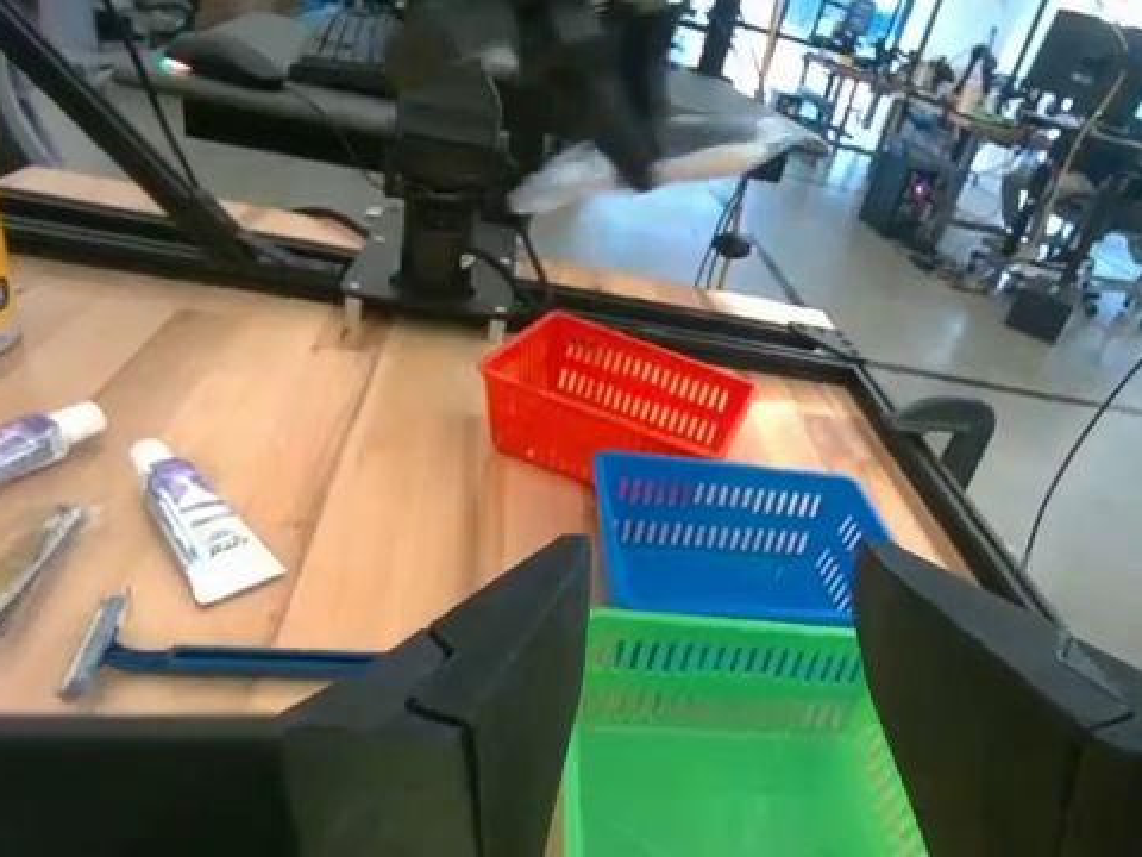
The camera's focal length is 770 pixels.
1. Which side of the image, right or left, is nearer to the white tube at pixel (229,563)?
left
2. Does the left side of the frame lie nearer to the white tube than the right side does?
yes
